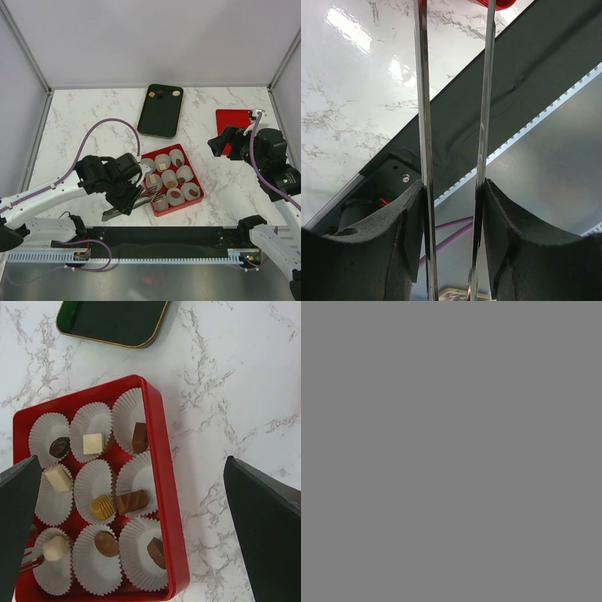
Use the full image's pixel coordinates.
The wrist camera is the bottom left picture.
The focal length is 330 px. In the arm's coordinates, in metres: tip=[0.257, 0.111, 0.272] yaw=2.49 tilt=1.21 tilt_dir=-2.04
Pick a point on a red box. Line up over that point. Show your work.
Red box: at (168, 496)
Going straight down, the gripper lands at: (229, 500)
Gap right in the image ≈ -0.059 m
Gap up in the image ≈ 0.005 m
Image right, in the arm's axes = (cos(yaw), sin(yaw)) = (cos(2.49), sin(2.49)) = (-0.795, 0.606)
Image up, in the arm's axes = (-sin(yaw), cos(yaw)) = (-0.606, -0.795)
Move = gap right * image right + gap up * image up = -0.059 * (-0.795, 0.606) + 0.005 * (-0.606, -0.795) = (0.044, -0.040) m
New position = tip + move = (0.257, 0.111) + (0.044, -0.040) = (0.301, 0.071) m
Distance to move = sqrt(0.044^2 + (-0.040)^2) = 0.059 m
Lined up to begin with (within 0.02 m)? 0.059 >= 0.02, so no
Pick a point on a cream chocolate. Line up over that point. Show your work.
Cream chocolate: at (53, 548)
Going straight down, the gripper lands at: (229, 500)
Gap right in the image ≈ -0.221 m
Gap up in the image ≈ -0.055 m
Image right, in the arm's axes = (cos(yaw), sin(yaw)) = (cos(2.49), sin(2.49)) = (-0.795, 0.606)
Image up, in the arm's axes = (-sin(yaw), cos(yaw)) = (-0.606, -0.795)
Move = gap right * image right + gap up * image up = -0.221 * (-0.795, 0.606) + (-0.055) * (-0.606, -0.795) = (0.209, -0.090) m
New position = tip + move = (0.257, 0.111) + (0.209, -0.090) = (0.466, 0.021) m
Distance to move = sqrt(0.209^2 + (-0.090)^2) = 0.228 m
Lined up to begin with (within 0.02 m)? 0.228 >= 0.02, so no
